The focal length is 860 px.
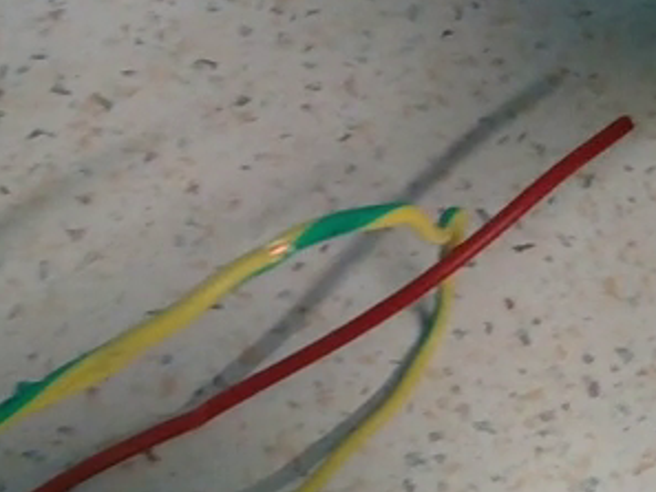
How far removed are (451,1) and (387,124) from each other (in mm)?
33

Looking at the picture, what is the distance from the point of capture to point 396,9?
0.603 ft

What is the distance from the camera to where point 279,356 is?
0.160 m

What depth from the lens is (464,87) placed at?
0.182 metres

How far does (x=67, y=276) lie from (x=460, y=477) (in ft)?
0.268

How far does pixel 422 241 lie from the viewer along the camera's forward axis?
0.560ft

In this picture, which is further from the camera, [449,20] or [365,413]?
[449,20]

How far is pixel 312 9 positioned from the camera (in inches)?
7.10

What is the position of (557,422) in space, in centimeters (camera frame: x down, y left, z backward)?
(3.4, -4.4, -16.6)

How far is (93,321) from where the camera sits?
0.510ft

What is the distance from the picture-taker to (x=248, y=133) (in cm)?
17.1

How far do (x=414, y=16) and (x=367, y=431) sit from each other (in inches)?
3.43

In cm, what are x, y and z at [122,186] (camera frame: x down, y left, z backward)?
(-1.1, 3.9, -16.3)

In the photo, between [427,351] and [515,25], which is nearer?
[427,351]

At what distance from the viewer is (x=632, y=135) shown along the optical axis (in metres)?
0.185

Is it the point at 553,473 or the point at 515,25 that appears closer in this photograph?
the point at 553,473

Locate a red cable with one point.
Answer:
(292, 376)

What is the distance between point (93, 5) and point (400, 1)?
6.4 centimetres
